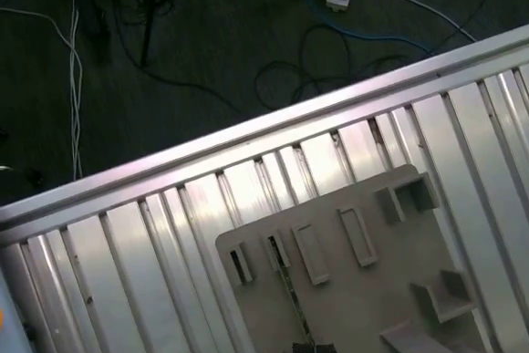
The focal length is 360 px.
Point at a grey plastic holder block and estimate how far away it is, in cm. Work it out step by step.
Position in the image: (333, 265)
Endpoints: (251, 338), (452, 262)
Apparent size = √((452 − 251)² + (338 − 262)²) = 215 px
Real size ≈ 20.6 cm
Distance = focal length × real size / apparent size = 360 × 20.6 / 215 = 34.5 cm
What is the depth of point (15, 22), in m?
1.186
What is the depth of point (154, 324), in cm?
34.6
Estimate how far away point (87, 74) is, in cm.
118.7
